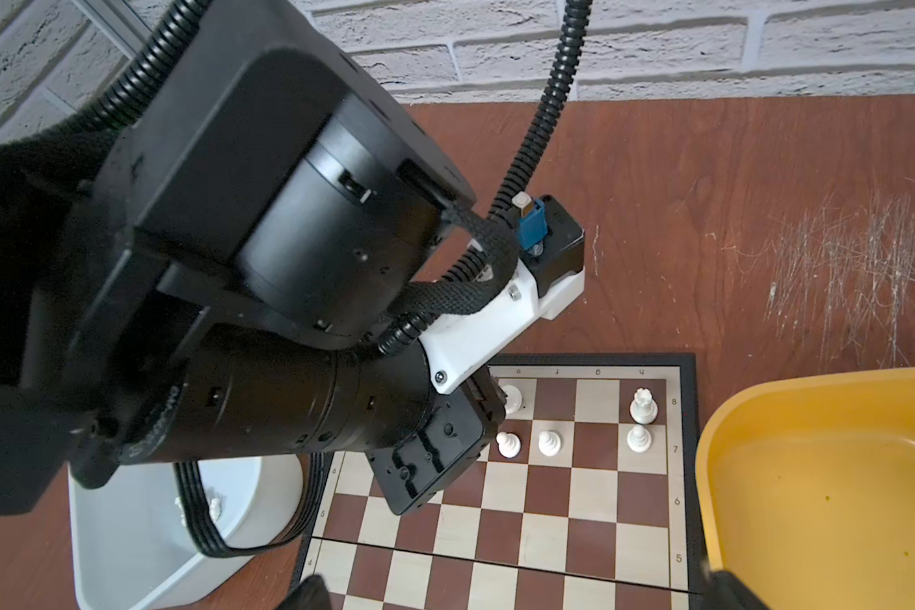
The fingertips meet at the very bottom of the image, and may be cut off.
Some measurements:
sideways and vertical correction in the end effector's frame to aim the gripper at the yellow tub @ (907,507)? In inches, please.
right 9.1 inches, down 4.2 inches
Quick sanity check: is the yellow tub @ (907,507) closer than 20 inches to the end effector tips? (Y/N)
Y
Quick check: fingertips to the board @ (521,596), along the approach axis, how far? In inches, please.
4.8 inches
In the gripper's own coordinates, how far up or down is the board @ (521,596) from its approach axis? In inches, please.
down 6.8 inches
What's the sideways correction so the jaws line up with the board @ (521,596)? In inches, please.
right 0.3 inches
